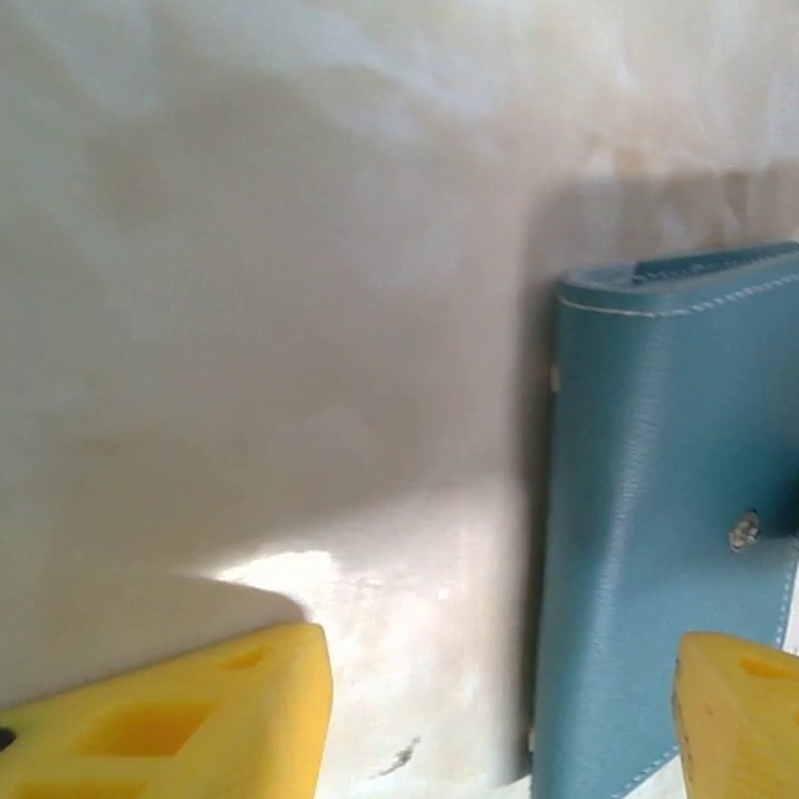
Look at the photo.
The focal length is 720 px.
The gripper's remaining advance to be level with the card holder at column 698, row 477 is 0.032 m.
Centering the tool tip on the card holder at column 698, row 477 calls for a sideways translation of 0.033 m right.
